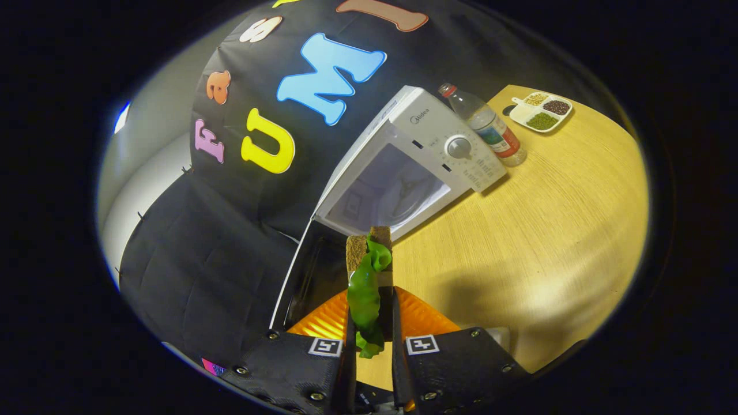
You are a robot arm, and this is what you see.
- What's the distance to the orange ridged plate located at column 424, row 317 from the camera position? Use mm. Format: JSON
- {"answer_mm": 90}
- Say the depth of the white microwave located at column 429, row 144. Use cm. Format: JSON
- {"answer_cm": 26.0}
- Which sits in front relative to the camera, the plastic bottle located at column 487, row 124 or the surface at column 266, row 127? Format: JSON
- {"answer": "plastic bottle located at column 487, row 124"}
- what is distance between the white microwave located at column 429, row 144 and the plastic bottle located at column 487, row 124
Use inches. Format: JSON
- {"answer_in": 4.6}
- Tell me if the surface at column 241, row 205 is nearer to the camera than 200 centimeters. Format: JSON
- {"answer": true}
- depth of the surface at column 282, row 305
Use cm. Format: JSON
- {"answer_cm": 26.9}
